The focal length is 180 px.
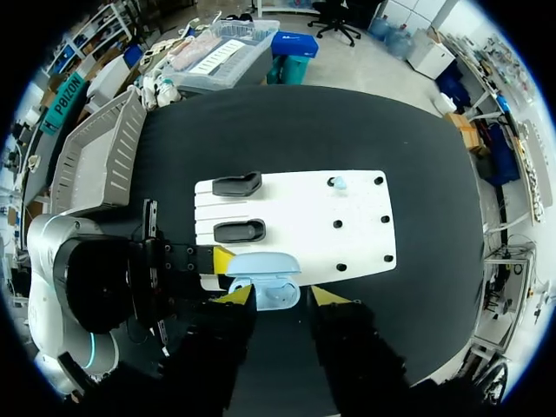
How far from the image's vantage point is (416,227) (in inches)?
10.19

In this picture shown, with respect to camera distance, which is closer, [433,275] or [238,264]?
[238,264]

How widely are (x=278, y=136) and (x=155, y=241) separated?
0.231 m

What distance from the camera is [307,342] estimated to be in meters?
0.235

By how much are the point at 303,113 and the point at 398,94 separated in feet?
5.762

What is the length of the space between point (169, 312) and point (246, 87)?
0.372 metres

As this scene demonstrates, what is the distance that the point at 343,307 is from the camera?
0.079 m

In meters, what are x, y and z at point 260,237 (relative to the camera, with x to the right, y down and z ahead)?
(-0.025, 0.023, 0.211)

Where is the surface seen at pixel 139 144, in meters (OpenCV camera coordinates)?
(-0.290, -0.150, 0.267)

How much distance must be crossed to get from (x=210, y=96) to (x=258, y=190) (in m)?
0.226

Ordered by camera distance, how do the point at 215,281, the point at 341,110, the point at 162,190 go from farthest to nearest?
the point at 341,110 → the point at 162,190 → the point at 215,281

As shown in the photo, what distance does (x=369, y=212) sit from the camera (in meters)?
0.252

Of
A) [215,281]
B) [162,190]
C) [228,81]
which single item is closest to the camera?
[215,281]

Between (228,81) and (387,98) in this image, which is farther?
(228,81)

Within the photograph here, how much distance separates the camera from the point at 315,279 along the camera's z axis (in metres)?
0.240

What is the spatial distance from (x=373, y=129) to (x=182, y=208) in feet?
1.162

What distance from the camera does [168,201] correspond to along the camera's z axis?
10.02 inches

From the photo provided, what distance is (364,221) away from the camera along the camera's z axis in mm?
250

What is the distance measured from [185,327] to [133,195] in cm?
25.3

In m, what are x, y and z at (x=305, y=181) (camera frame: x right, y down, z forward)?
(0.033, -0.053, 0.255)

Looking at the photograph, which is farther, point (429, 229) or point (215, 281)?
point (429, 229)

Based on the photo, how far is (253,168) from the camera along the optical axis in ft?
0.862

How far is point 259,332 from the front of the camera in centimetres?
23.5
